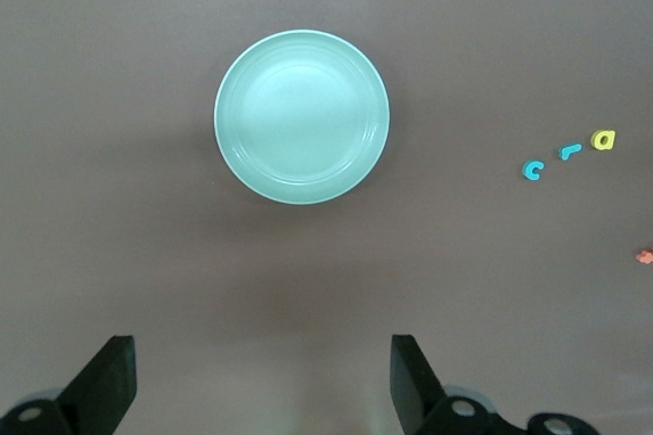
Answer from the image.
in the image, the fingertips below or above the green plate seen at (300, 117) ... Below
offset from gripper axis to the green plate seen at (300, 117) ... Right: 1.9 centimetres, up: 10.2 centimetres
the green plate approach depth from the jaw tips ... 36.1 centimetres
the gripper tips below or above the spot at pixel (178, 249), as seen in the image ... Below
